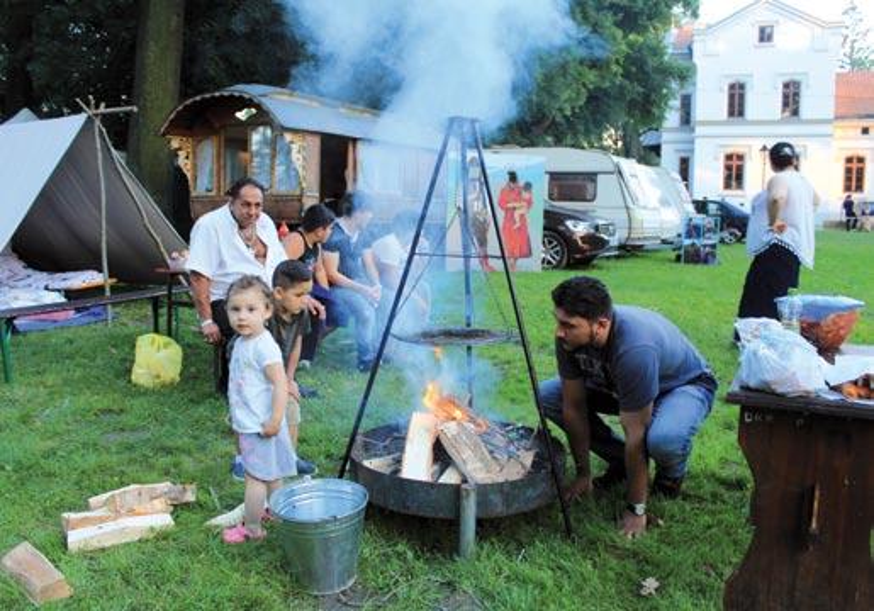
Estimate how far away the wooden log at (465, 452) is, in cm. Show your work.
Edges: (447, 421), (489, 483)
True span ≈ 32.9 cm
Span in the image = sqrt((489 - 447)^2 + (483 - 421)^2) = 75 px
Focal length ≈ 790 px
Depth = focal length * true span / span in the image = 790 * 32.9 / 75 = 346.5 cm
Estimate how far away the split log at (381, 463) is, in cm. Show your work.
Edges: (362, 465), (401, 459)
True span ≈ 17.5 cm
Span in the image = sqrt((401 - 362)^2 + (465 - 459)^2) = 39 px
Depth = focal length * true span / span in the image = 790 * 17.5 / 39 = 354.5 cm
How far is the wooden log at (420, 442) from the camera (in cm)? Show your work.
Edges: (422, 411), (415, 480)
True span ≈ 30.7 cm
Span in the image = sqrt((422 - 415)^2 + (480 - 411)^2) = 69 px
Depth = focal length * true span / span in the image = 790 * 30.7 / 69 = 351.5 cm
